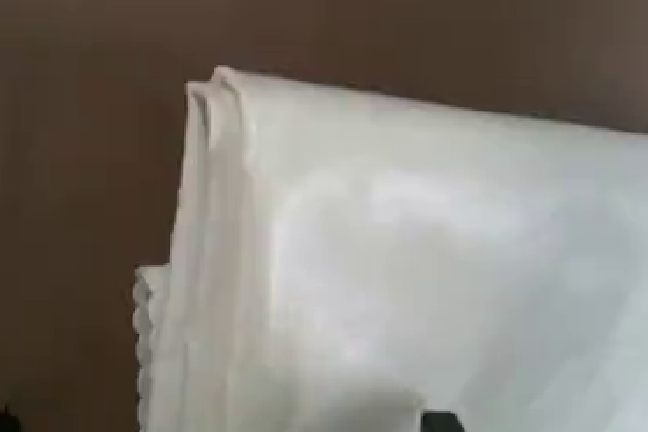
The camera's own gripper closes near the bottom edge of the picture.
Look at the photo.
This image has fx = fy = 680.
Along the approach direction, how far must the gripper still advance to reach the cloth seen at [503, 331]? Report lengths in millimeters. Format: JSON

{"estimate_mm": 14}

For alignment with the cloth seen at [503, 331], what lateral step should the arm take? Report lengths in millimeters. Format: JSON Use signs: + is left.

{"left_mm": -67}

